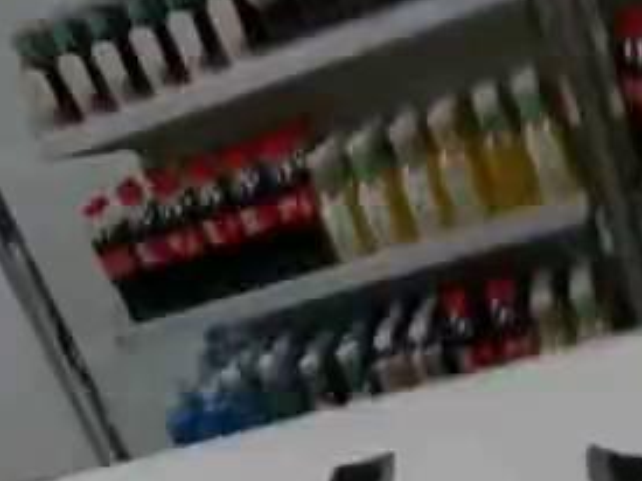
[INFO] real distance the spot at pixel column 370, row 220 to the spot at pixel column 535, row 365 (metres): 0.8
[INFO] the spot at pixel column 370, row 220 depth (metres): 1.3
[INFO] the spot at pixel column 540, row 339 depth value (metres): 1.3
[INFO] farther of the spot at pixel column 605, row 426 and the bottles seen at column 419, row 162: bottles seen at column 419, row 162
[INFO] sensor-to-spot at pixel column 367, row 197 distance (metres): 1.3
